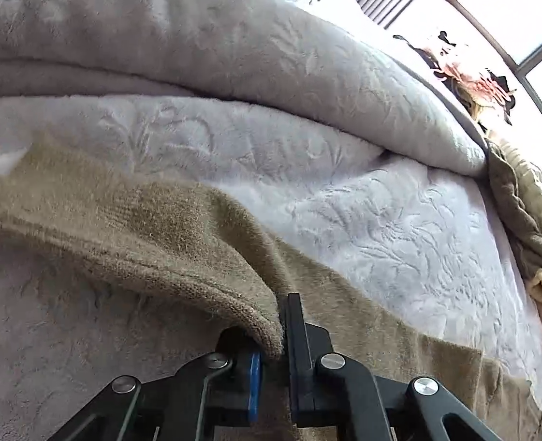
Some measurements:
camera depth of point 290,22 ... 20 cm.
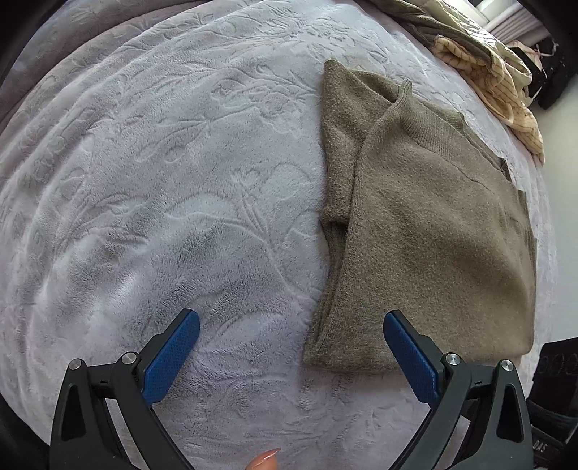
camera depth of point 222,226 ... 12 cm.
